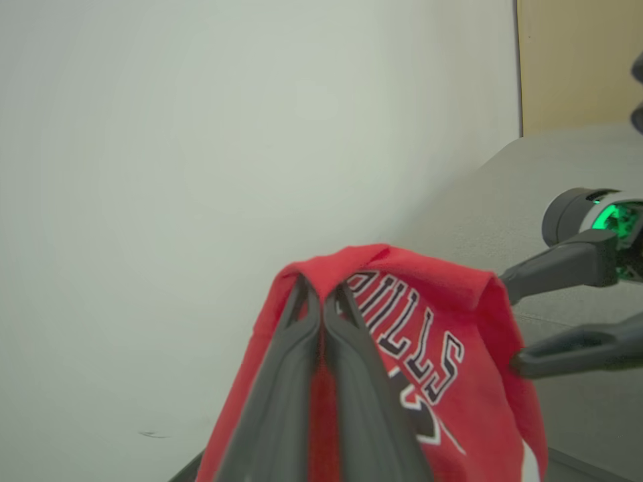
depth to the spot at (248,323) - 0.767 metres
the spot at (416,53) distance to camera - 1.071 metres
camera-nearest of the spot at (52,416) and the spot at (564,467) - the spot at (564,467)
